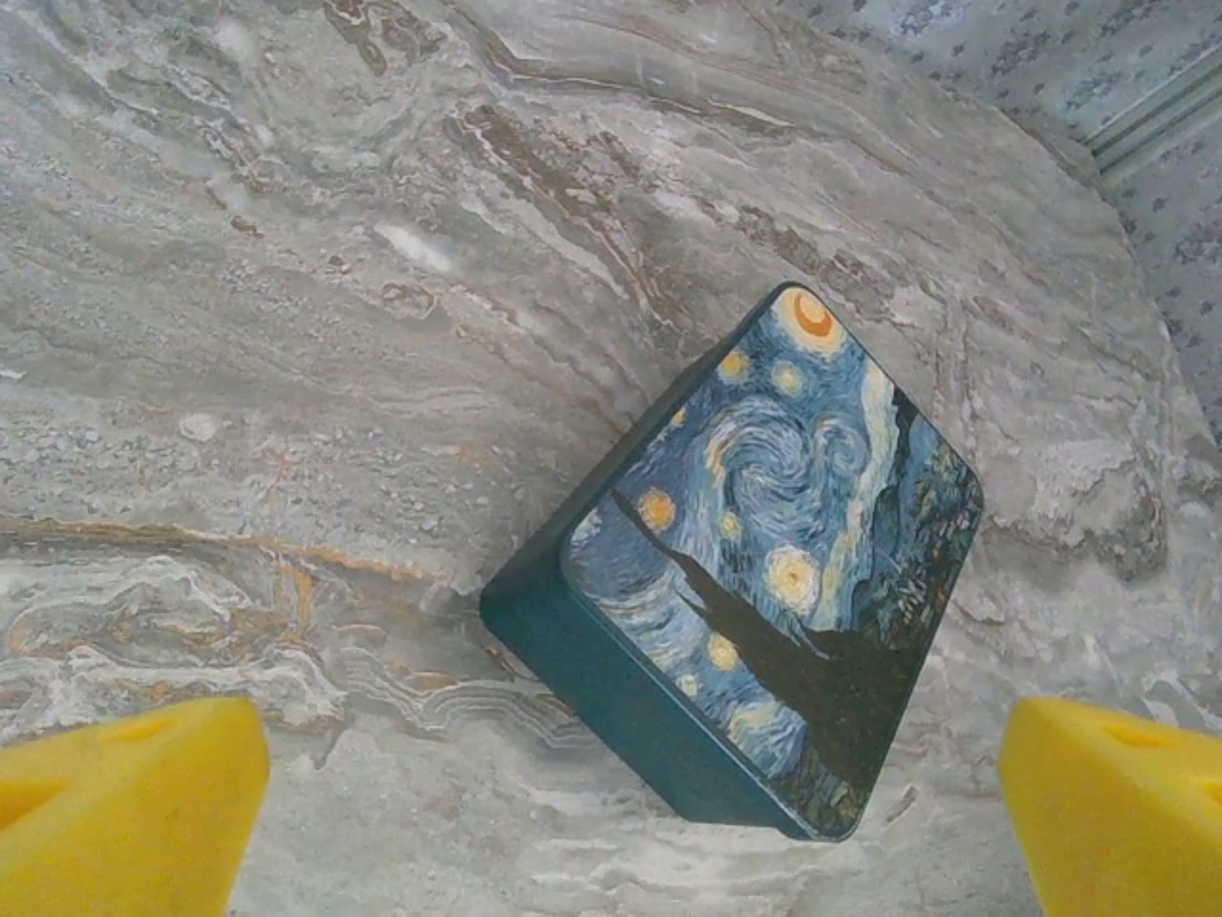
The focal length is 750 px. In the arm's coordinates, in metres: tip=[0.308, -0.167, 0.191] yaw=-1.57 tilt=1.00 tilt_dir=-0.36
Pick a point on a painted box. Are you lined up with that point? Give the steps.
Painted box: at (732, 600)
Spot straight below the gripper: (357, 789)
Error right in the image ≈ 0.090 m
Error up in the image ≈ 0.054 m
Image right, in the arm's axes = (cos(yaw), sin(yaw)) = (cos(-1.57), sin(-1.57)) = (0.001, -1.000)
Image up, in the arm's axes = (-sin(yaw), cos(yaw)) = (1.000, 0.001)
Move = error right × image right + error up × image up = 0.090 × (0.001, -1.000) + 0.054 × (1.000, 0.001) = (0.054, -0.090) m
Target = tip + move = (0.308, -0.167) + (0.054, -0.090) = (0.362, -0.257) m
Distance to move = √(0.054² + (-0.090)²) = 0.105 m
Lined up (within 0.02 m)? 0.105 ≥ 0.02, so no
